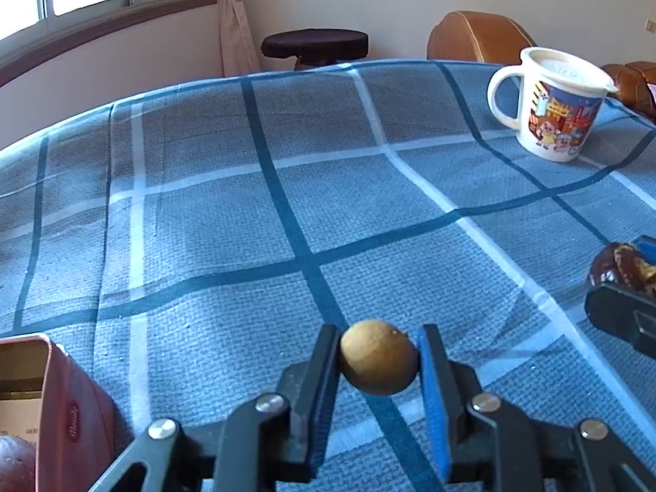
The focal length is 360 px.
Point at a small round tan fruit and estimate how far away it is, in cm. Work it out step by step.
Pixel: (377, 355)
Edge pixels: (348, 329), (406, 387)
Span in pixels = sqrt((406 - 348)^2 + (387 - 329)^2) = 82 px
True span ≈ 2.6 cm
Distance from the camera = focal length * true span / span in pixels = 360 * 2.6 / 82 = 11.4 cm
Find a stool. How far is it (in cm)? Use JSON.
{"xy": [315, 48], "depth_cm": 165.9}
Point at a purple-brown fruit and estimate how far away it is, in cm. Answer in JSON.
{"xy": [621, 265], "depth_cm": 11.2}
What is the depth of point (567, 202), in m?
0.273
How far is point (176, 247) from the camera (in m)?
0.197
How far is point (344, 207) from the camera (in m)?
0.243
